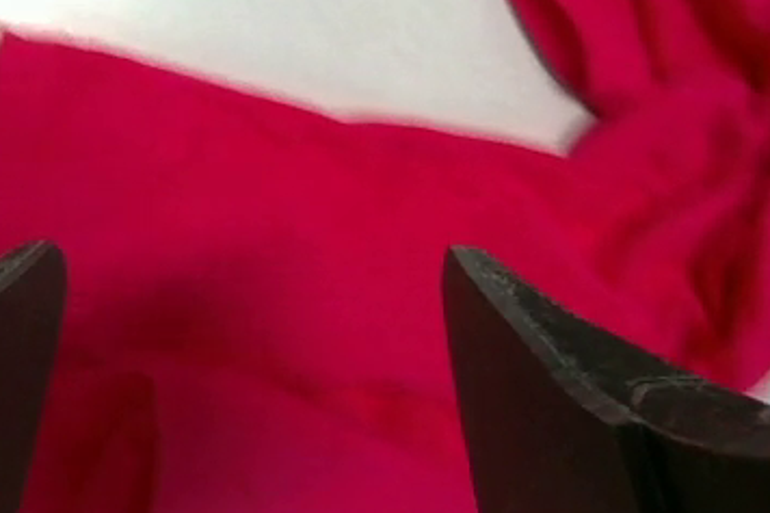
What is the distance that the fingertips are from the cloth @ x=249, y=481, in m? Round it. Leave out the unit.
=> 0.11
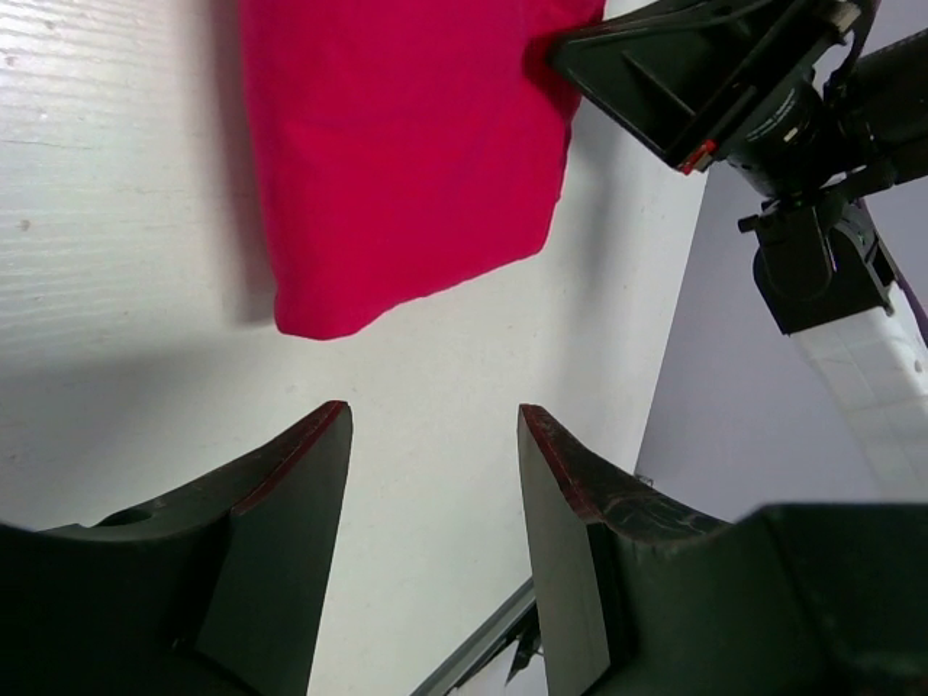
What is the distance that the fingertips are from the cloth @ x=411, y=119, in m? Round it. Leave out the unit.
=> 0.12
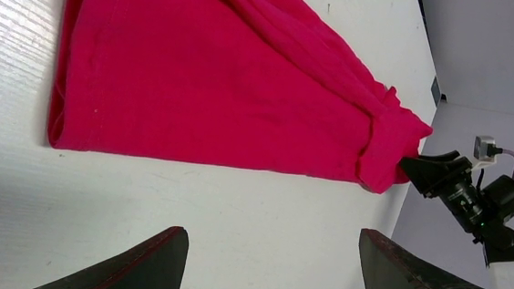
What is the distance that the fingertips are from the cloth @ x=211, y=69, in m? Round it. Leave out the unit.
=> 0.18
